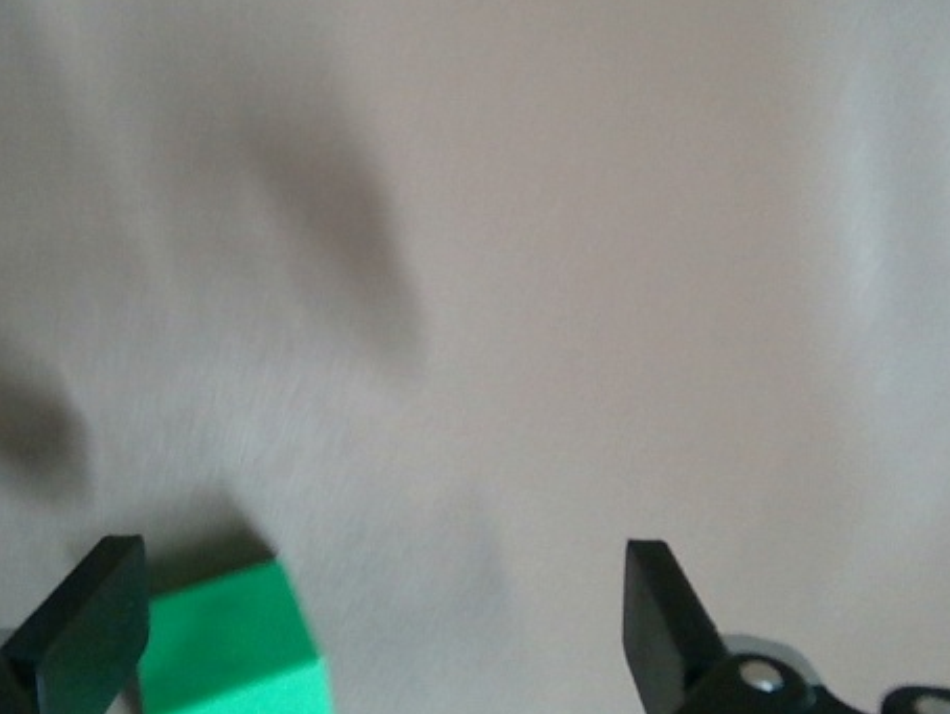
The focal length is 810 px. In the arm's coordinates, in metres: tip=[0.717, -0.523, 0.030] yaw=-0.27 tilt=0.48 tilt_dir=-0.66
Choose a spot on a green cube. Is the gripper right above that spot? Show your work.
Green cube: pixel (241, 668)
Spot straight below the gripper: (329, 503)
Gap right in the picture ≈ -0.030 m
Gap up in the picture ≈ -0.013 m
Picture right, in the arm's axes = (cos(yaw), sin(yaw)) = (cos(-0.27), sin(-0.27)) = (0.964, -0.267)
Picture up, in the arm's axes = (-sin(yaw), cos(yaw)) = (0.267, 0.964)
Move = gap right × picture right + gap up × picture up = -0.030 × (0.964, -0.267) + (-0.013) × (0.267, 0.964) = (-0.032, -0.005) m
New position = tip + move = (0.717, -0.523) + (-0.032, -0.005) = (0.685, -0.528) m
Distance to move = √((-0.032)² + (-0.005)²) = 0.032 m
Lined up (within 0.02 m)? 0.032 ≥ 0.02, so no
